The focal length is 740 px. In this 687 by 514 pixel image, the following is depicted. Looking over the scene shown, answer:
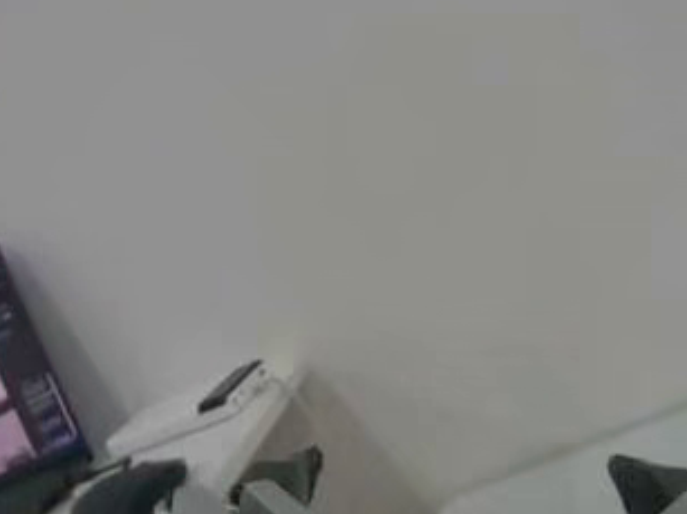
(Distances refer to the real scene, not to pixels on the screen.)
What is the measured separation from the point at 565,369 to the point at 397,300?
177mm

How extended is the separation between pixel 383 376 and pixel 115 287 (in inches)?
11.49

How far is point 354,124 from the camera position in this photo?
683 mm

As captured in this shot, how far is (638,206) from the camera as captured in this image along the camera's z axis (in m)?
0.636

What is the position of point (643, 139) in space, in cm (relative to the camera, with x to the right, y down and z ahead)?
(26.2, -10.3, 62.0)

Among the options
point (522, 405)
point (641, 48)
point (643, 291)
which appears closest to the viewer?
point (641, 48)

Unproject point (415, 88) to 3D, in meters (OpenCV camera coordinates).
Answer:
(0.065, -0.150, 0.661)

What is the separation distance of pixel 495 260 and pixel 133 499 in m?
0.367

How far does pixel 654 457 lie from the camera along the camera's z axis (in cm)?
62.6

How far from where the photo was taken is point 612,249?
2.139 feet

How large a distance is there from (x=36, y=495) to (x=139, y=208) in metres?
0.299

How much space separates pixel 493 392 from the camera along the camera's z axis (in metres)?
0.717

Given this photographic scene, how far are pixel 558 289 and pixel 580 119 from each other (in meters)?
0.158

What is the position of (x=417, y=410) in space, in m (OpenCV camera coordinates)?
(0.076, 0.156, 0.744)

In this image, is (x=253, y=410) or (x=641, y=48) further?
(x=253, y=410)

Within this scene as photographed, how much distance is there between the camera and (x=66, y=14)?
0.728 metres

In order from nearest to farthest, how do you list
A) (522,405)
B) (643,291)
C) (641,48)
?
(641,48) < (643,291) < (522,405)

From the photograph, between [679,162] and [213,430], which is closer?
[679,162]

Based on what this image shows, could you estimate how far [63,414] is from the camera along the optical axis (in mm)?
799

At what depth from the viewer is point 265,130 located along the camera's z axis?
70.7 cm

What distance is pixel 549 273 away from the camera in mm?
672

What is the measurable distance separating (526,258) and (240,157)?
0.940 feet

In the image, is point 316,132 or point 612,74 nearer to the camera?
point 612,74
